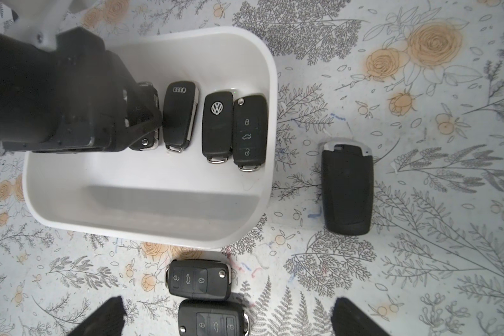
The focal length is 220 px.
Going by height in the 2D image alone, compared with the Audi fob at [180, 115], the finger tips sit lower.
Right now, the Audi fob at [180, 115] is 0.185m from the gripper tips.
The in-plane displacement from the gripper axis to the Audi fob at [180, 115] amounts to 0.051m left and 0.048m up.
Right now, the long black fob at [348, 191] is 0.140m from the gripper tips.
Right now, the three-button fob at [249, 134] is 0.148m from the gripper tips.
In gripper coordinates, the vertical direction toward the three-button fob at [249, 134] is up.
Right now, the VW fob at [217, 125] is 0.161m from the gripper tips.
